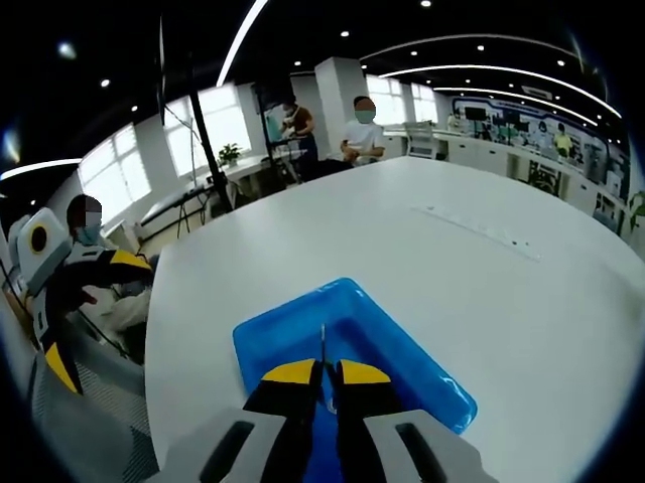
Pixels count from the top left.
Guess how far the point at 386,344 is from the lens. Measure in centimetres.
16.3 cm
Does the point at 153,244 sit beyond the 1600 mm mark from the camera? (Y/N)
Y
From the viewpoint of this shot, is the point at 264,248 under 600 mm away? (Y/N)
Y
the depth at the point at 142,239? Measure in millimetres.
3100 mm
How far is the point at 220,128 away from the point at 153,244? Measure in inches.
97.4 in
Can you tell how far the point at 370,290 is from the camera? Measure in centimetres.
25.7 cm
